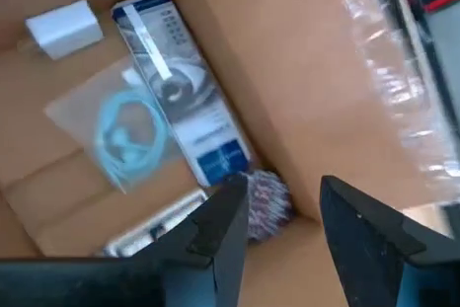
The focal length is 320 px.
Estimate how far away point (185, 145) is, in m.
0.277
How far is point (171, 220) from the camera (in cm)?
26.7
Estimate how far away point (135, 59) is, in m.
0.271
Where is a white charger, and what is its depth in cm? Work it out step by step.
Pixel: (64, 30)
Edge pixels: (37, 41), (94, 16)
Size in pixels = √((94 − 37)² + (41 − 16)²) = 62 px
True size ≈ 4.4 cm
Depth = focal length × true size / size in pixels = 320 × 4.4 / 62 = 22.7 cm
